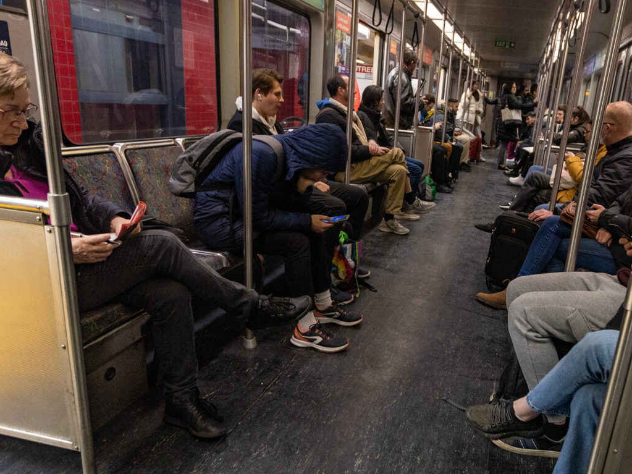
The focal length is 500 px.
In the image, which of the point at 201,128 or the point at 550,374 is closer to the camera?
the point at 550,374

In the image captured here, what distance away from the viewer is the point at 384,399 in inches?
95.4

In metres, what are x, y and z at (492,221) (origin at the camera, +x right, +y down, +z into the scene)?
(2.43, -0.21, 6.44)

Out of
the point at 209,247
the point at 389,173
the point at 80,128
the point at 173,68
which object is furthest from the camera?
the point at 389,173

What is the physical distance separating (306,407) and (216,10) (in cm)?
390

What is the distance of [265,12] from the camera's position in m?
5.90

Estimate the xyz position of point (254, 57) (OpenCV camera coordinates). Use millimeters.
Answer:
(-608, -2040, 6114)

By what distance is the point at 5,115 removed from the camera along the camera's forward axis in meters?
1.99

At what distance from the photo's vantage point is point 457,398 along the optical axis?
95.1 inches

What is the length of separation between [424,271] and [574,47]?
931cm

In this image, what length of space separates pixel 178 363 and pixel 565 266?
199 cm

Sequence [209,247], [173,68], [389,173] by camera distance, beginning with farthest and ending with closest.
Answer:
1. [389,173]
2. [173,68]
3. [209,247]

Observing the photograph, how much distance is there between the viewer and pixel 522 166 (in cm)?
961

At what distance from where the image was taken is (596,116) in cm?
196

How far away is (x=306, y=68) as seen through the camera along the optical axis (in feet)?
22.1

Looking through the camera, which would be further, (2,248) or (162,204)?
(162,204)

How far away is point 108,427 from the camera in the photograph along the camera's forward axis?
88.7 inches

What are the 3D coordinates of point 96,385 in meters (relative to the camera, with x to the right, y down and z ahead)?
(-0.84, 0.61, 2.17)

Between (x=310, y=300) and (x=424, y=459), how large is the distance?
1333 millimetres

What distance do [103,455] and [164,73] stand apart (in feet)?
10.8

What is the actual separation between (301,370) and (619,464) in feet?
5.87

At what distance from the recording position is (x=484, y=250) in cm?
515

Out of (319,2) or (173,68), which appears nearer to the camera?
(173,68)
